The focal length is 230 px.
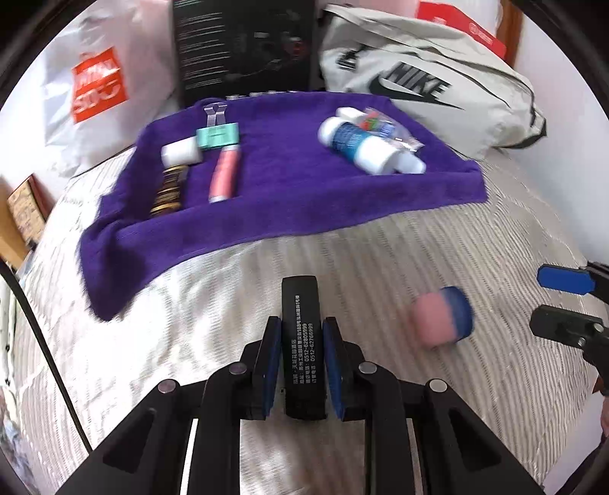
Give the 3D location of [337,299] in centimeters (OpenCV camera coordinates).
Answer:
(2.2, 2.1, 14.1)

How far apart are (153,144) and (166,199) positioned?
107 millimetres

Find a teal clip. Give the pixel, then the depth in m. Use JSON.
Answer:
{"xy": [218, 136], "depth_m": 0.215}

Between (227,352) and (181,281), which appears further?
(181,281)

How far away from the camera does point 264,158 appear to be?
210 millimetres

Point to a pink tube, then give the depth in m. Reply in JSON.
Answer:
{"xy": [225, 173], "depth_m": 0.173}

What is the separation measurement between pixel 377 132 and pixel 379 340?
0.211m

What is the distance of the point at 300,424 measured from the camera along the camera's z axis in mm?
101

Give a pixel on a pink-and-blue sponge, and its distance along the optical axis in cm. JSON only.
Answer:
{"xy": [443, 321], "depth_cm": 11.7}

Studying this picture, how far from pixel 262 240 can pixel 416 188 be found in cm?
12.6

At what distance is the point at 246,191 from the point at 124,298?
12.7 centimetres

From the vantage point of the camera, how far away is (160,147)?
209mm

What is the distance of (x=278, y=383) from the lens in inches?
4.39

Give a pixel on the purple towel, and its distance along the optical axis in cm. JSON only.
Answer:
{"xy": [289, 198], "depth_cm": 13.8}

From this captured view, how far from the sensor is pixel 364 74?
259 mm

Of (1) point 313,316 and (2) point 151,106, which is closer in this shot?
(1) point 313,316

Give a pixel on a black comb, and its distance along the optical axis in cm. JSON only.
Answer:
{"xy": [303, 343], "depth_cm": 11.3}

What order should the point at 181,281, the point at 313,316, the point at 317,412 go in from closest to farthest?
1. the point at 317,412
2. the point at 313,316
3. the point at 181,281

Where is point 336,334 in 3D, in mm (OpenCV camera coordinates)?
(16, 32, 103)

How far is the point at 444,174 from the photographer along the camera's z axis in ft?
0.533

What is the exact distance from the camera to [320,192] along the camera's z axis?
0.141m

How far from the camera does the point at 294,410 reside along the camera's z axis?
0.318 ft
